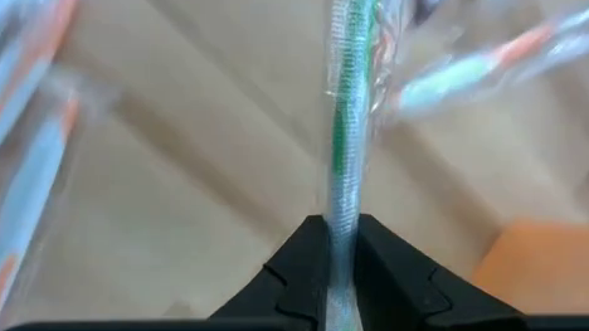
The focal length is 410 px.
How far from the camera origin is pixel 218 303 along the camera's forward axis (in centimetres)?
18.4

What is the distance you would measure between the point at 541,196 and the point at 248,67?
0.603 ft

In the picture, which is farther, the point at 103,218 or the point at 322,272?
the point at 103,218

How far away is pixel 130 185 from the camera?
16.8 centimetres

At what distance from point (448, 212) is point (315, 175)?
7.9cm

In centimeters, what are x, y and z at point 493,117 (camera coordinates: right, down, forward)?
(10.7, -2.6, 21.6)

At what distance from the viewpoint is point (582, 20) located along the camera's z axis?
22.1 cm

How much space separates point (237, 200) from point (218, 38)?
0.069 m

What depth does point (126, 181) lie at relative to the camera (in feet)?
0.548

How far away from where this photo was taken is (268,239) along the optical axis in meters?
0.187

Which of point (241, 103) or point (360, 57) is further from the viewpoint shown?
point (241, 103)

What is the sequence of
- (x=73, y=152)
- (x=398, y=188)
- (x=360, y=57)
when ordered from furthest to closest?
(x=398, y=188) → (x=73, y=152) → (x=360, y=57)

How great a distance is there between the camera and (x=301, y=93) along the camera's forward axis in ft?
0.604

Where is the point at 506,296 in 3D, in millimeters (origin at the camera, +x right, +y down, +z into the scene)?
(104, 64, 196)

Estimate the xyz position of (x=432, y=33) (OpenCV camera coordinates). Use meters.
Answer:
(0.067, -0.064, 0.198)

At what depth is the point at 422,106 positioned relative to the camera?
7.73 inches

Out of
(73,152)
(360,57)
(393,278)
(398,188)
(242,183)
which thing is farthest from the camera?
(398,188)

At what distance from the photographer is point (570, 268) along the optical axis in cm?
18.1

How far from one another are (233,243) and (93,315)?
6.2 cm

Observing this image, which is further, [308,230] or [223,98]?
[223,98]

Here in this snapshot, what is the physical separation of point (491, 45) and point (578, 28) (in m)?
0.060

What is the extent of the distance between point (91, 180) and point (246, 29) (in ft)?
0.286

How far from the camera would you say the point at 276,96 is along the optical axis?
181 millimetres
